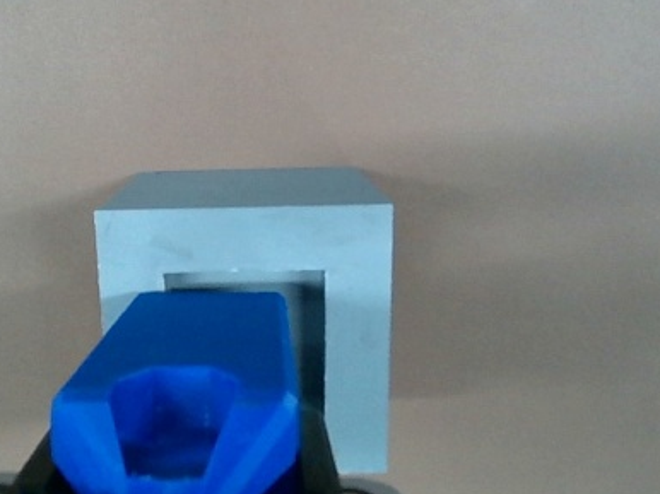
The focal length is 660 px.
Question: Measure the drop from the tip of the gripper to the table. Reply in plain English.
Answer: The drop is 5.1 in.

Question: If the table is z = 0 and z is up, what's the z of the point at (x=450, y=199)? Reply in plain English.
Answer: Its height is 0.0 in.

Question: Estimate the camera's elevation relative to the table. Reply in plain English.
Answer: It's 10.7 in up.

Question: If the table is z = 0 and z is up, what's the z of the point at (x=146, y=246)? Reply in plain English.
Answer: Its height is 3.1 in.

